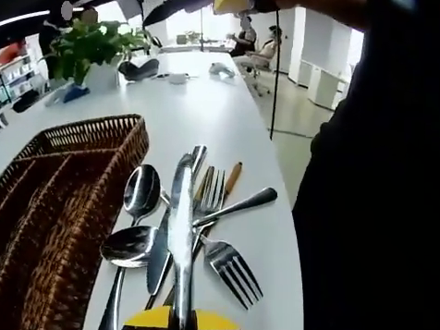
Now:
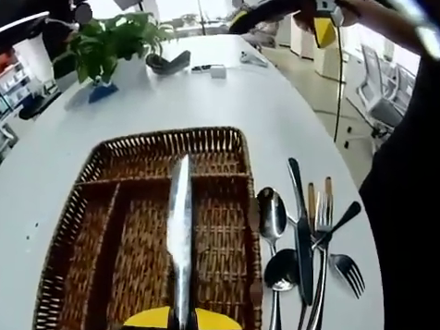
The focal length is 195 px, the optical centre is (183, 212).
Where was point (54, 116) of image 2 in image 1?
[35, 110]
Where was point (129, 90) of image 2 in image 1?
[99, 93]
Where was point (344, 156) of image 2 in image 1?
hidden
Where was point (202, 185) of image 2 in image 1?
[88, 160]
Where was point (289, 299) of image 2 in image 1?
[137, 277]
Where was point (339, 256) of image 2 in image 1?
[218, 243]
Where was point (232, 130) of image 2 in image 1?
[133, 117]
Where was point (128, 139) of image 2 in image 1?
[61, 128]
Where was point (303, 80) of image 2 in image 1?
[296, 107]
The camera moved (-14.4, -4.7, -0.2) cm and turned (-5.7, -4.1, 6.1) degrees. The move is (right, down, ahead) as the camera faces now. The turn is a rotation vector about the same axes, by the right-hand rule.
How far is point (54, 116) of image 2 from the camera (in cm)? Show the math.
Same point in image 1: (35, 110)
Lens distortion: too large to triangulate
Depth by eye: about 66.0 cm
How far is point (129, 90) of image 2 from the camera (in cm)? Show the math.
Same point in image 1: (99, 93)
Lens distortion: too large to triangulate
Depth by eye: about 57.2 cm
